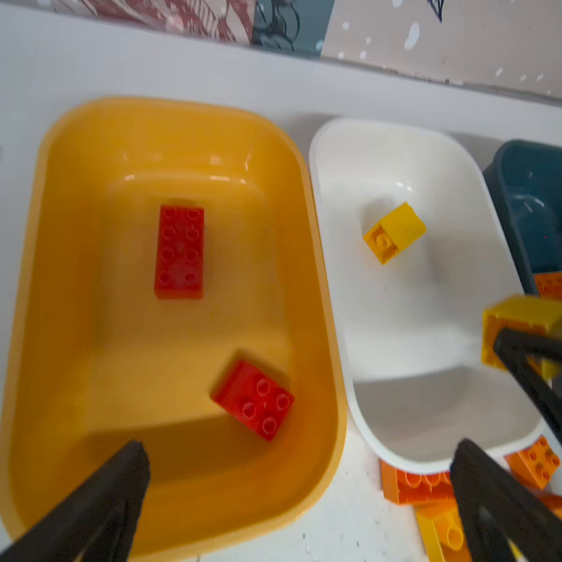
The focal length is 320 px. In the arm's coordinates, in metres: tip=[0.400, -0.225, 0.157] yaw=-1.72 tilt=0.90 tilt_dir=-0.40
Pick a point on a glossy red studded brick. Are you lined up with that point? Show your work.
Glossy red studded brick: pixel (250, 395)
Going straight down, the gripper lands at: (239, 431)
Error right in the image: about 0.004 m
Error up in the image: about 0.021 m
Image right, in the arm's axes = (cos(yaw), sin(yaw)) = (cos(-1.72), sin(-1.72)) = (-0.149, -0.989)
Image up, in the arm's axes = (-sin(yaw), cos(yaw)) = (0.989, -0.149)
Move = error right * image right + error up * image up = 0.004 * (-0.149, -0.989) + 0.021 * (0.989, -0.149) = (0.020, -0.007) m
Target = tip + move = (0.400, -0.225) + (0.020, -0.007) = (0.420, -0.232) m
Distance to move = sqrt(0.020^2 + (-0.007)^2) = 0.021 m
Lined up (within 0.02 m)? 0.021 >= 0.02, so no
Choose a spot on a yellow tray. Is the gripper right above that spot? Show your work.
Yellow tray: pixel (119, 359)
Going straight down, the gripper lands at: (239, 431)
Error right in the image: about -0.083 m
Error up in the image: about 0.042 m
Image right, in the arm's axes = (cos(yaw), sin(yaw)) = (cos(-1.72), sin(-1.72)) = (-0.149, -0.989)
Image up, in the arm's axes = (-sin(yaw), cos(yaw)) = (0.989, -0.149)
Move = error right * image right + error up * image up = -0.083 * (-0.149, -0.989) + 0.042 * (0.989, -0.149) = (0.054, 0.076) m
Target = tip + move = (0.400, -0.225) + (0.054, 0.076) = (0.454, -0.149) m
Distance to move = sqrt(0.054^2 + 0.076^2) = 0.093 m
Lined up (within 0.02 m)? 0.093 >= 0.02, so no
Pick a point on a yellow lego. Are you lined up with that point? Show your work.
Yellow lego: pixel (400, 227)
Going straight down, the gripper lands at: (239, 431)
Error right in the image: about 0.124 m
Error up in the image: about 0.149 m
Image right, in the arm's axes = (cos(yaw), sin(yaw)) = (cos(-1.72), sin(-1.72)) = (-0.149, -0.989)
Image up, in the arm's axes = (-sin(yaw), cos(yaw)) = (0.989, -0.149)
Move = error right * image right + error up * image up = 0.124 * (-0.149, -0.989) + 0.149 * (0.989, -0.149) = (0.129, -0.145) m
Target = tip + move = (0.400, -0.225) + (0.129, -0.145) = (0.529, -0.370) m
Distance to move = sqrt(0.129^2 + (-0.145)^2) = 0.194 m
Lined up (within 0.02 m)? 0.194 >= 0.02, so no
